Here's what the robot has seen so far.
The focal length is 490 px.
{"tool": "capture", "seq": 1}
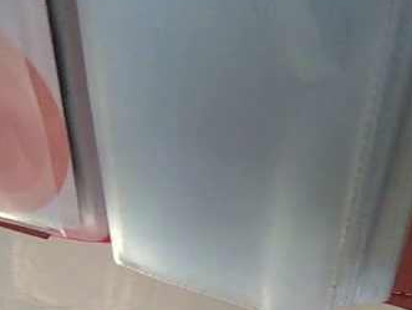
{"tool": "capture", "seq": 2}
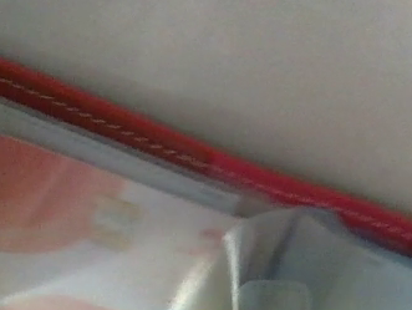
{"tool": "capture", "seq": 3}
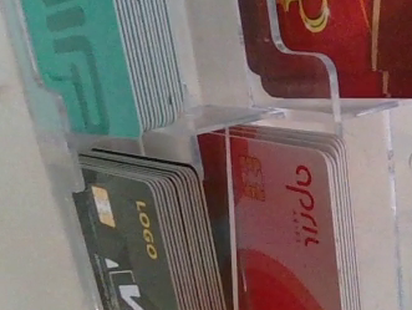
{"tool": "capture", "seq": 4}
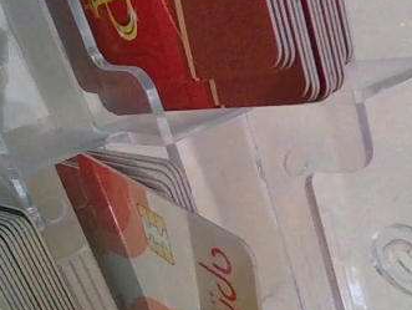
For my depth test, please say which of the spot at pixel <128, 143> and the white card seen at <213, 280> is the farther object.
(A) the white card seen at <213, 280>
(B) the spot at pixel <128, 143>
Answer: (B)
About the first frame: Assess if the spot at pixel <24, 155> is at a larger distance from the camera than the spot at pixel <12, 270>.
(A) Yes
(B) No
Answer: (B)
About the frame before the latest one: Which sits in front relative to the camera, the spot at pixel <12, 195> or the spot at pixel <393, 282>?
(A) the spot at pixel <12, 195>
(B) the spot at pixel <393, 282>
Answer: (A)
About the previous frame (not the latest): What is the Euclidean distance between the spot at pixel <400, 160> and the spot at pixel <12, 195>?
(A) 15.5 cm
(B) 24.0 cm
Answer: (A)
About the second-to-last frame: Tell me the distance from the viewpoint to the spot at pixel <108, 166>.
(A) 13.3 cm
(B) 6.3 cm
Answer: (A)
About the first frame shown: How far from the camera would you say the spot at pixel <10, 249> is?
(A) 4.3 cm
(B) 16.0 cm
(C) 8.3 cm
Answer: (B)
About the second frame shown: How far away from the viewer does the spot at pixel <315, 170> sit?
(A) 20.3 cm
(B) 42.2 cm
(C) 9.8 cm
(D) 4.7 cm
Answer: (C)
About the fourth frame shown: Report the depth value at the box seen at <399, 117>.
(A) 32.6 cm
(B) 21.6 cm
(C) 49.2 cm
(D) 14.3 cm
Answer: (B)
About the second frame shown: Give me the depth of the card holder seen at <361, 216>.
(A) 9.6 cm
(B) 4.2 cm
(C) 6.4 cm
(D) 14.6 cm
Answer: (A)
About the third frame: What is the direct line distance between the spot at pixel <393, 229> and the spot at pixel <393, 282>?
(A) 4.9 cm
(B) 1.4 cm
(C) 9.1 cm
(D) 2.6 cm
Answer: (D)
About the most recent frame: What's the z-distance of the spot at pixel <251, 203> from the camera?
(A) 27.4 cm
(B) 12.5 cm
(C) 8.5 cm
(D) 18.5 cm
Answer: (D)
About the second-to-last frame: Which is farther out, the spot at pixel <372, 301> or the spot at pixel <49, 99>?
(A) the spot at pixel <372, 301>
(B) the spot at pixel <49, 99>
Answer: (A)
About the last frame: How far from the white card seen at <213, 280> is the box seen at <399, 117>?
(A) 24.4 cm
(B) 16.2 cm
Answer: (B)
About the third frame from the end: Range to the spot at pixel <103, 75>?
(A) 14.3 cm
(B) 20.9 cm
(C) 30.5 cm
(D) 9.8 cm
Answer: (D)
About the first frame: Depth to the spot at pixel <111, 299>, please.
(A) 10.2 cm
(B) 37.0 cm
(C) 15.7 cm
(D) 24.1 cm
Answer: (C)
